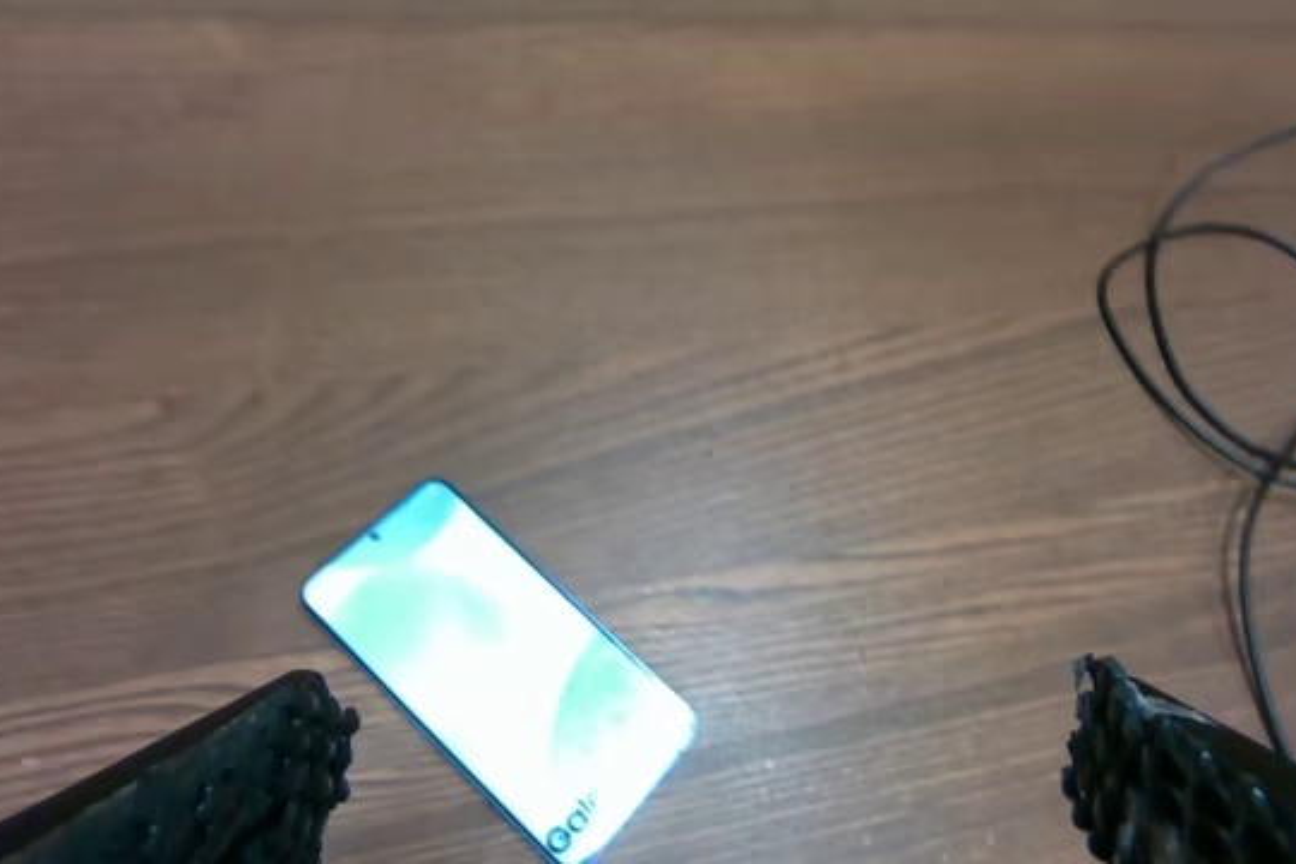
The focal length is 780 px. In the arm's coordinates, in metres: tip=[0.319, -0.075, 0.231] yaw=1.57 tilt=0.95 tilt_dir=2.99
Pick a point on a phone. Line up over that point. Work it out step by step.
Phone: at (538, 704)
Where the gripper would land: (590, 793)
Offset right in the image ≈ -0.023 m
Offset up in the image ≈ 0.032 m
Image right, in the arm's axes = (cos(yaw), sin(yaw)) = (cos(1.57), sin(1.57)) = (0.001, 1.000)
Image up, in the arm's axes = (-sin(yaw), cos(yaw)) = (-1.000, 0.001)
Move = offset right * image right + offset up * image up = -0.023 * (0.001, 1.000) + 0.032 * (-1.000, 0.001) = (-0.032, -0.023) m
New position = tip + move = (0.319, -0.075) + (-0.032, -0.023) = (0.287, -0.098) m
Distance to move = sqrt((-0.032)^2 + (-0.023)^2) = 0.039 m
Already lined up (within 0.02 m)? 0.039 >= 0.02, so no
